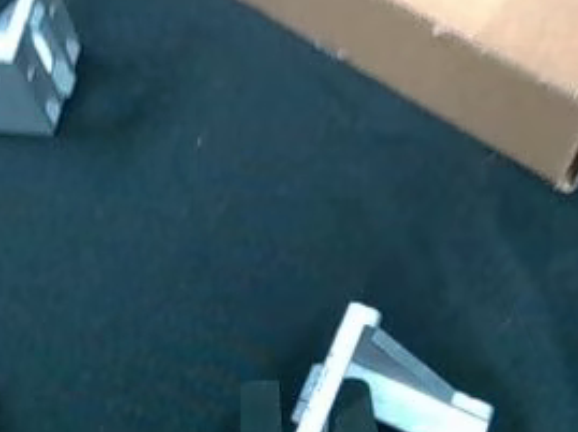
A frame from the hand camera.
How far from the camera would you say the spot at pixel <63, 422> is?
212 millimetres.
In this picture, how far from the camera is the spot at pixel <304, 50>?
258 millimetres.
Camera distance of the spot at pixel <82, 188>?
240 millimetres.
